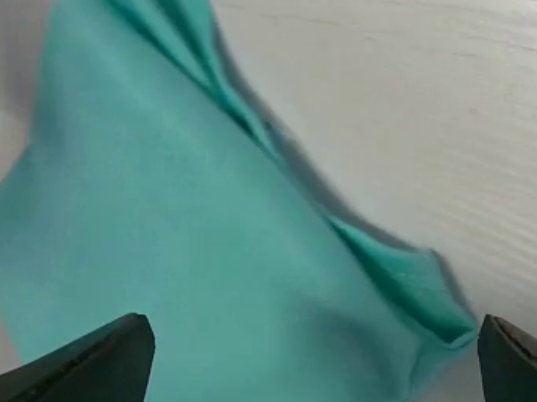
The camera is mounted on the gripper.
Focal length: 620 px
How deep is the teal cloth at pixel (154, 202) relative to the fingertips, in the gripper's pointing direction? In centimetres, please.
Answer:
9.4 centimetres
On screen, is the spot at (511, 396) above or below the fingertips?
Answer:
below
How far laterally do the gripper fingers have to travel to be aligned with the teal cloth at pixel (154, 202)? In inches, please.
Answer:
2.8 inches left
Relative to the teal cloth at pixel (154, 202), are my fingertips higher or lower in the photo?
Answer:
lower
